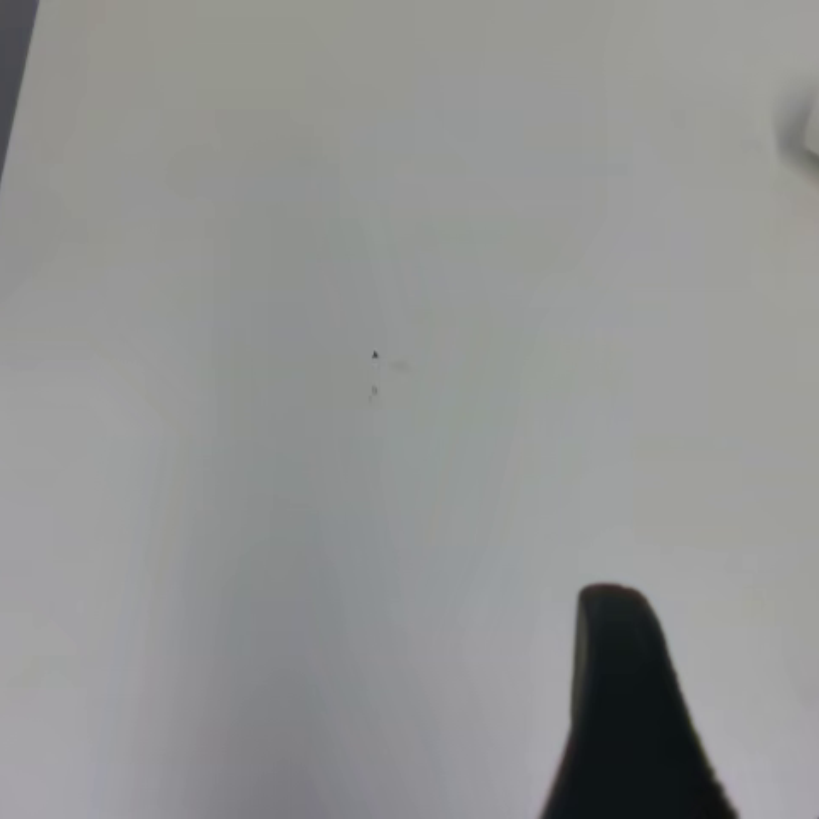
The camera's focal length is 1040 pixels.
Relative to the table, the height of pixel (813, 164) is 0 millimetres.
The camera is 504 millimetres above the table.
